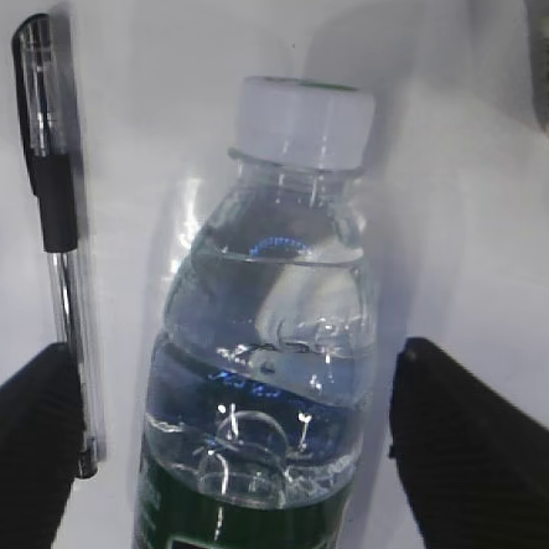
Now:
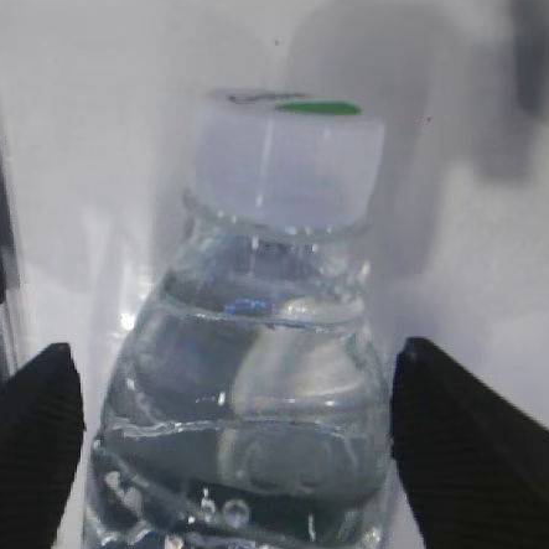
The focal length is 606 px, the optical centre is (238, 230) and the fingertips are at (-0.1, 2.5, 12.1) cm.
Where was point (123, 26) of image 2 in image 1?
[181, 30]
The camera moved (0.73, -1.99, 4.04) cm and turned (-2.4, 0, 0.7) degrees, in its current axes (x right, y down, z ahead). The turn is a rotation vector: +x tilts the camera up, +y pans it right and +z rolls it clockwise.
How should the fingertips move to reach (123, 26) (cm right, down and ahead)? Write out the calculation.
Same point in image 1: (181, 30)
Lens distortion: small
Corrected for the turn = (181, 30) rotated by (2.4, 0, -0.7) degrees = (178, 2)
Disparity in x = 178 − 123 = 55 px
Pixels from centre = 178 − 238 = -60 px
Depth = (focal length × move right − pixels from centre × move ahead) / disparity = (606 × 0.73 − (-60) × 4.04) / 55 = (442.38 − (-242.4)) / 55 = 684.78 / 55 = 12.5 cm
Right of the camera = (x − centre x) × depth / focal length = (123 − 238) × 12.5 / 606 = -2.4 cm
Down from the camera = (y − centre y) × depth / focal length = (26 − 230) × 12.5 / 606 = -4.2 cm
Offset = (right, down, depth) − fingertips = (-2.4, -4.2, 12.5) − (-0.1, 2.5, 12.1) = (-2.3, -6.7, 0.4) cm
Would the fingertips close on that exact spot? no
